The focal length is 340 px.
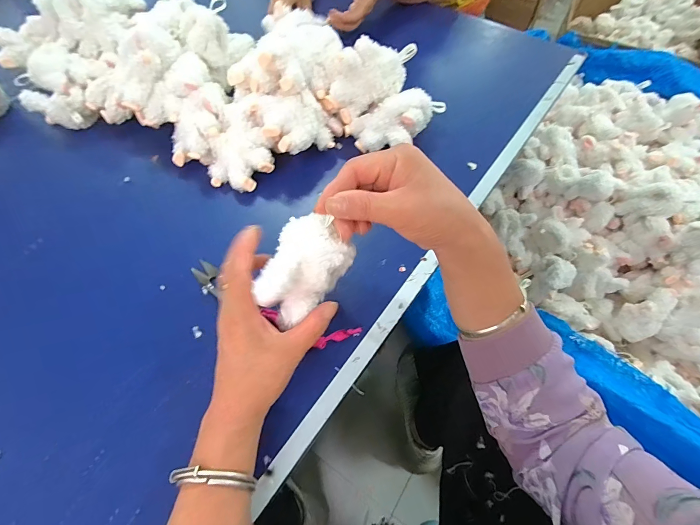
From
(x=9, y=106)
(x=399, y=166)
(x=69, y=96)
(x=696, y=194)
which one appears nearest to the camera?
(x=399, y=166)

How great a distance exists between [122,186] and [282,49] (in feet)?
0.98

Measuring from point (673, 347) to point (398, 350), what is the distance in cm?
56.8

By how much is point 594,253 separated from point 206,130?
773 mm

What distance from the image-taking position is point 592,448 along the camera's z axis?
0.890ft

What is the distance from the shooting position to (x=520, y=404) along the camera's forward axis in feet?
0.99

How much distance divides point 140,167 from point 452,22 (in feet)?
2.23

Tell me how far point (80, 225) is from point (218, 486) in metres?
0.40

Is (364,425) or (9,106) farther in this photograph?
(364,425)

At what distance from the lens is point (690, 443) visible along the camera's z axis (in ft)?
1.56

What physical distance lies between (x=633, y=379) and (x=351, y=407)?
22.51 inches

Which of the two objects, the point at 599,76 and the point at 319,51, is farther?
the point at 599,76

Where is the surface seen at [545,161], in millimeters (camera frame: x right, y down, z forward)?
(478, -247, 825)

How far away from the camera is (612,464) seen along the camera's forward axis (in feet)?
0.83

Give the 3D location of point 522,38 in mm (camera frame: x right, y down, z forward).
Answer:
(338, -439, 661)

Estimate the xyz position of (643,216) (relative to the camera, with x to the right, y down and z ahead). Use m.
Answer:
(0.618, -0.097, 0.710)

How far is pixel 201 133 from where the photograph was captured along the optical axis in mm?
454

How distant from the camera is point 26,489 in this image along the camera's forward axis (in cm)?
30.7

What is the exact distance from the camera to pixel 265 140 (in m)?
0.46

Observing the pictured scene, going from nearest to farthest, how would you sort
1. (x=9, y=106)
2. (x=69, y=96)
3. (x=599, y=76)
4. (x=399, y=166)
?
(x=399, y=166), (x=69, y=96), (x=9, y=106), (x=599, y=76)

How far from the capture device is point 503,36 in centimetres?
68.0

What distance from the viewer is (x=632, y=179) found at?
745 millimetres
